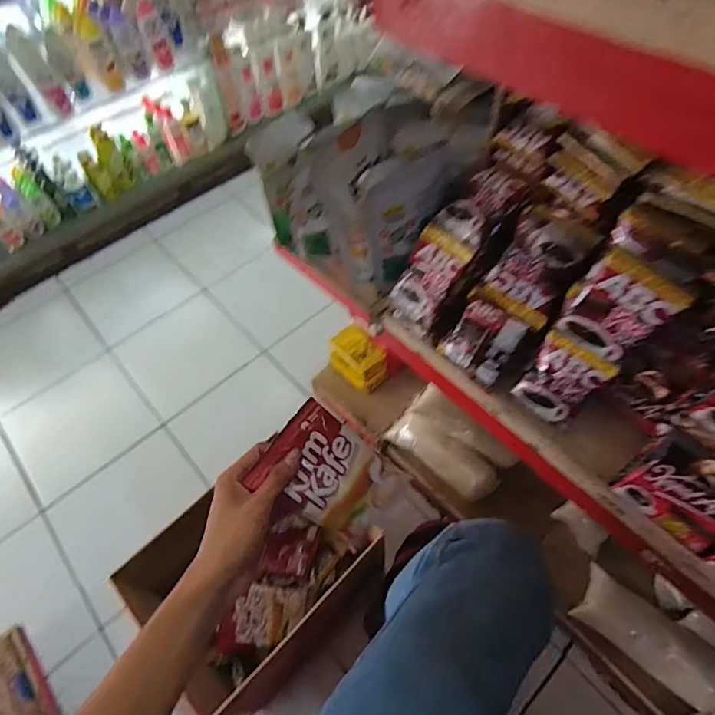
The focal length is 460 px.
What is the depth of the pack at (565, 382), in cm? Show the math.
Endpoints: (585, 347), (540, 418)
Actual span ≈ 8.8 cm
Span in pixels = √((585 − 540)² + (418 − 347)²) = 84 px
Depth = focal length × actual span ÷ span in pixels = 460 × 8.8 ÷ 84 = 48.2 cm
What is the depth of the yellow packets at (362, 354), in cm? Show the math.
Endpoints: (333, 336), (381, 383)
Actual span ≈ 15.0 cm
Span in pixels = √((381 − 333)² + (383 − 336)²) = 67 px
Depth = focal length × actual span ÷ span in pixels = 460 × 15.0 ÷ 67 = 103.0 cm
